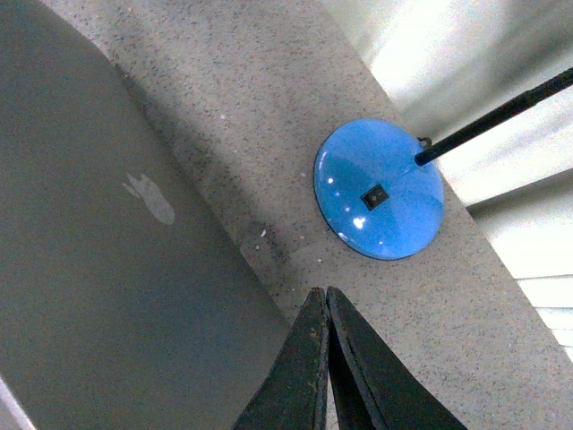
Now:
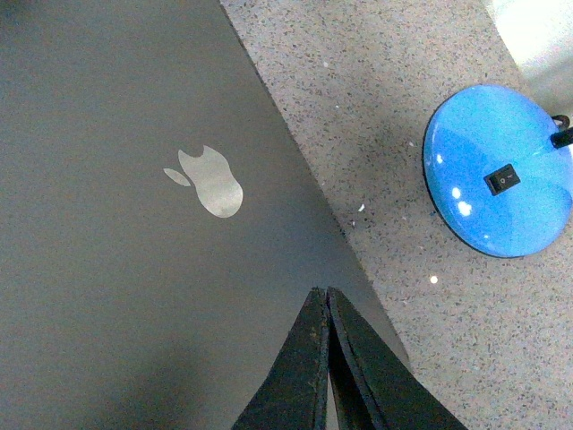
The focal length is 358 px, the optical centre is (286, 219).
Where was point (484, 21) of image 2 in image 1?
[359, 66]
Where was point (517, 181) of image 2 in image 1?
[386, 197]
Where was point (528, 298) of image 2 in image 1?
[417, 291]
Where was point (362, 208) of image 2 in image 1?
[263, 233]
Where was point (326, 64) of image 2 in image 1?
[223, 117]
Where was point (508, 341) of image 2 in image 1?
[403, 329]
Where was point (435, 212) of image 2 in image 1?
[329, 229]
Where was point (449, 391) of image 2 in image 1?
hidden
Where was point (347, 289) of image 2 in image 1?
[255, 303]
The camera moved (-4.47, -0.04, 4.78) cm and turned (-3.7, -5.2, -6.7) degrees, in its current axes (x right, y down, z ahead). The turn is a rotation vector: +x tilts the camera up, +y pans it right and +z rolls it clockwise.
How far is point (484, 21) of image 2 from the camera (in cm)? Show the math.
In image 1: (359, 66)
Lens distortion: small
Without the rotation = (359, 66) rotated by (3.7, 5.2, 6.7) degrees = (416, 46)
Disparity in x = 416 - 484 = -68 px
Pixels from centre = 416 - 286 = 130 px
Depth = (focal length * move right - pixels from centre * move ahead) / disparity = (358 * (-4.47) - 130 * 4.78) / (-68) = (-1600.26 - 621.4) / (-68) = -2221.66 / (-68) = 32.7 cm
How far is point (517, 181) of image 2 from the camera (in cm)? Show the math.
In image 1: (386, 197)
Lens distortion: small
Without the rotation = (386, 197) rotated by (3.7, 5.2, 6.7) degrees = (426, 187)
Disparity in x = 426 - 517 = -91 px
Pixels from centre = 426 - 286 = 140 px
Depth = (focal length * move right - pixels from centre * move ahead) / disparity = (358 * (-4.47) - 140 * 4.78) / (-91) = (-1600.26 - 669.2) / (-91) = -2269.46 / (-91) = 24.9 cm
